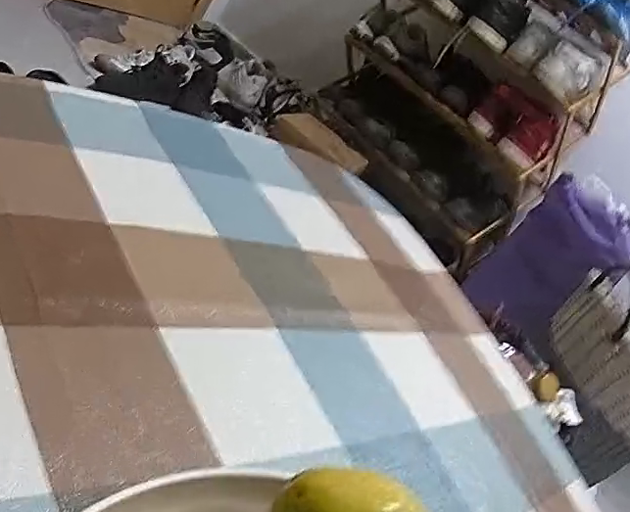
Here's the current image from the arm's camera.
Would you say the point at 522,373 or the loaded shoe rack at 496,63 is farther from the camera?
loaded shoe rack at 496,63
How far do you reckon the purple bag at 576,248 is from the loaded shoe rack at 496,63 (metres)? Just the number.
0.60
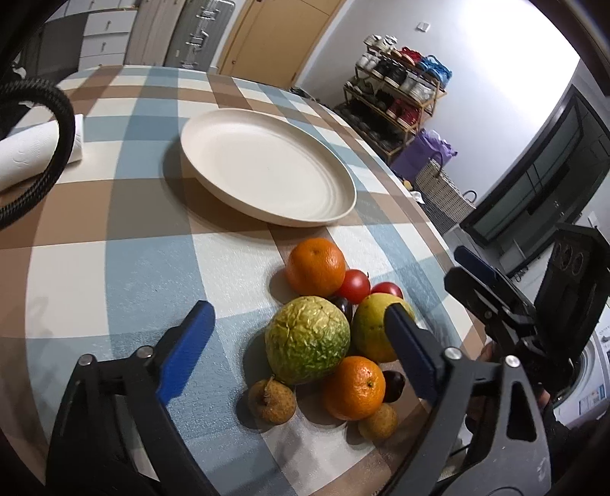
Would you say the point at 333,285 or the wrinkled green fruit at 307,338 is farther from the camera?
point at 333,285
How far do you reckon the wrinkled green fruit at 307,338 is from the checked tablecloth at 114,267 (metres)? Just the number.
0.12
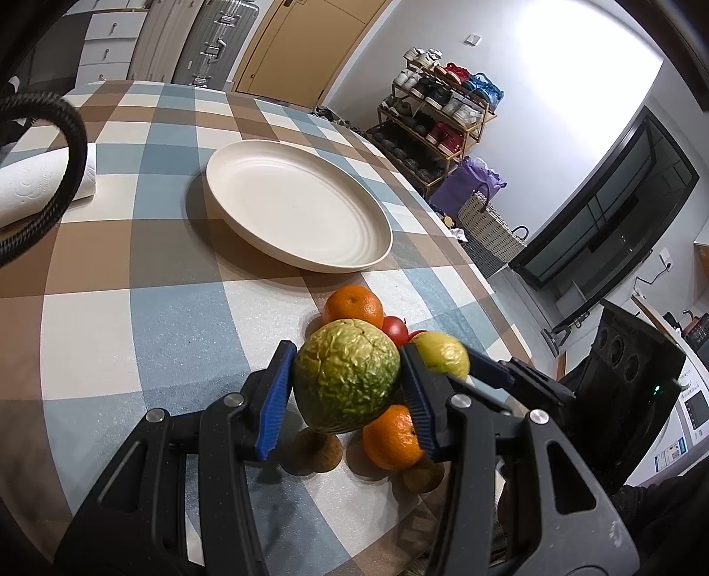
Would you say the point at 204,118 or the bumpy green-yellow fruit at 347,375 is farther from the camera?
point at 204,118
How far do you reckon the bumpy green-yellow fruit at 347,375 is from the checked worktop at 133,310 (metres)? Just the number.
0.13
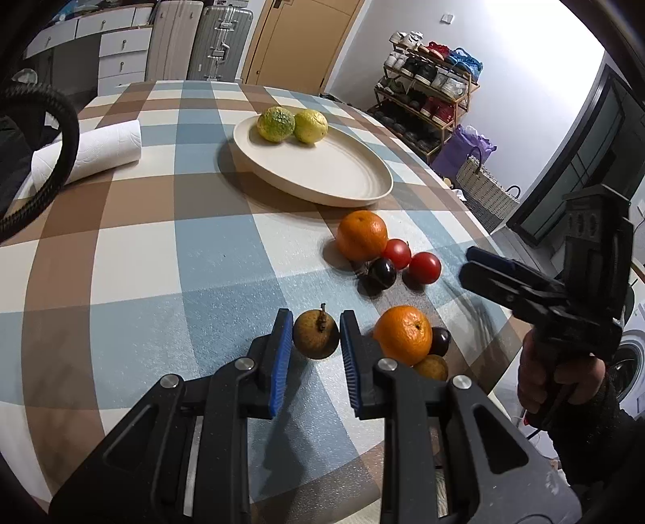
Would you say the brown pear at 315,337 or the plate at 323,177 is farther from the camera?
plate
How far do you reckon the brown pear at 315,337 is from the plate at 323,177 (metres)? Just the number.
0.20
